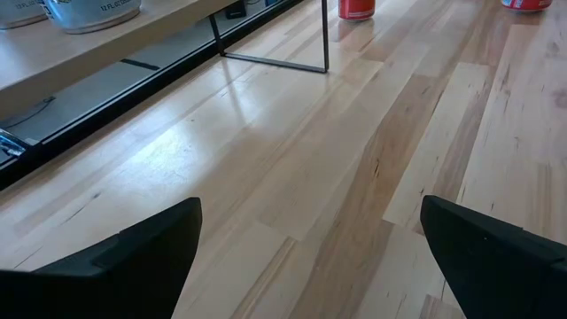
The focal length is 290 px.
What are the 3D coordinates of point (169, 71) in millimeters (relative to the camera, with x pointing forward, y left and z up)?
(445, 180, 141)

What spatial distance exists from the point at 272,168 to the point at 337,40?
0.30 meters

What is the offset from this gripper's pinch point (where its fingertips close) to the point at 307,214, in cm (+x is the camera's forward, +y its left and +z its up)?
(12.5, -0.8, -2.4)

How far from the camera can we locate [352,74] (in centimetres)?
38.8

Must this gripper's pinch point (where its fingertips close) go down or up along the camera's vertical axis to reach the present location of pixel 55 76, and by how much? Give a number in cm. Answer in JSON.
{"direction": "up", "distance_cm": 6.3}

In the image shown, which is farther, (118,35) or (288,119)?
(288,119)

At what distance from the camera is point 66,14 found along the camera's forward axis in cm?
16.9

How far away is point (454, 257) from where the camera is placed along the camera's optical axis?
3.46 inches

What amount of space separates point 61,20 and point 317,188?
21.4cm

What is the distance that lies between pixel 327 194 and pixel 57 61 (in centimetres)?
20.1

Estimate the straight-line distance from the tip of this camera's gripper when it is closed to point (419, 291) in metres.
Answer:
0.12

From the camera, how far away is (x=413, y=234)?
0.687ft

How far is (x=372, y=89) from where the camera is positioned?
1.166 feet

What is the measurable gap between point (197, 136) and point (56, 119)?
19.5 cm

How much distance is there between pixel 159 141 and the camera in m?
0.34

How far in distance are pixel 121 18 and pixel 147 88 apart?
0.26 m

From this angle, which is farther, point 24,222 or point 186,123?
point 186,123

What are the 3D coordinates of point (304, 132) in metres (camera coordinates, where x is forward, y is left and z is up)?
(0.313, -0.021, 0.032)

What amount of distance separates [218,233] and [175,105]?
0.23m

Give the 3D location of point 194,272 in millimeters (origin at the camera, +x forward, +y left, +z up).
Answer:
(212, 67, -82)

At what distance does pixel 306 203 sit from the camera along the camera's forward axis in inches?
9.57

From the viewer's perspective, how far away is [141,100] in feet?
1.36

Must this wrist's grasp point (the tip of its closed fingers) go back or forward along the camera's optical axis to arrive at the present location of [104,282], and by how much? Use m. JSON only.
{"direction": "back", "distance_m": 0.051}

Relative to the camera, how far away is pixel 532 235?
72mm

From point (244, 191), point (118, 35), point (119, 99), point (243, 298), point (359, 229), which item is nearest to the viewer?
point (118, 35)

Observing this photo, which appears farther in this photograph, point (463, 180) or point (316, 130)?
point (316, 130)

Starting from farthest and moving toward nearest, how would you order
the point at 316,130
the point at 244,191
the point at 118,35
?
the point at 316,130 > the point at 244,191 > the point at 118,35
